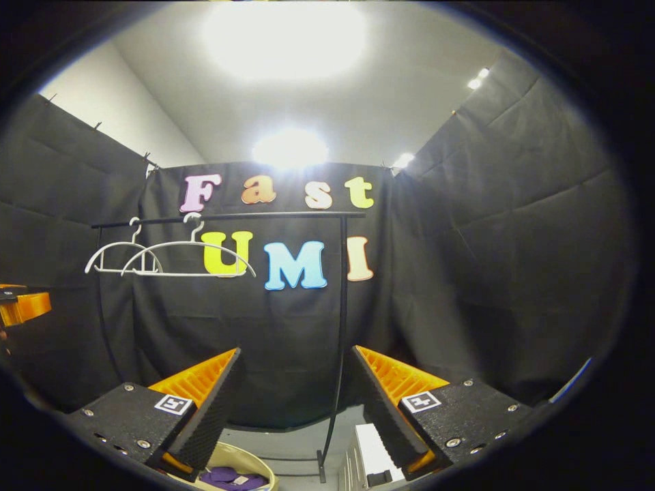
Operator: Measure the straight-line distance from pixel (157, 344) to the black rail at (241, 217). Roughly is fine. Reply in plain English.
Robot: The black rail at (241, 217) lies at a distance from pixel (157, 344) of about 115 cm.
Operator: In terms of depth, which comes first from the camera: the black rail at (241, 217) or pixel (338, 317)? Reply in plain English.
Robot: Between the black rail at (241, 217) and pixel (338, 317), the one more in the foreground is the black rail at (241, 217).
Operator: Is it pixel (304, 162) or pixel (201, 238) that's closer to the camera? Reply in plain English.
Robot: For pixel (304, 162) versus pixel (201, 238), closer to the camera is pixel (201, 238).
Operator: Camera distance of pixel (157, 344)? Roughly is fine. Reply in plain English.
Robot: Relative to the camera, pixel (157, 344) sits at a depth of 88 cm.
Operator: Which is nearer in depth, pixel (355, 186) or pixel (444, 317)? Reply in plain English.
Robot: From the camera's viewpoint, the closer of pixel (355, 186) and pixel (444, 317) is pixel (444, 317).
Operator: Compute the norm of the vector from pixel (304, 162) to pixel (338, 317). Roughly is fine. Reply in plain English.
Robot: Between pixel (304, 162) and pixel (338, 317), the distance is 120 cm.
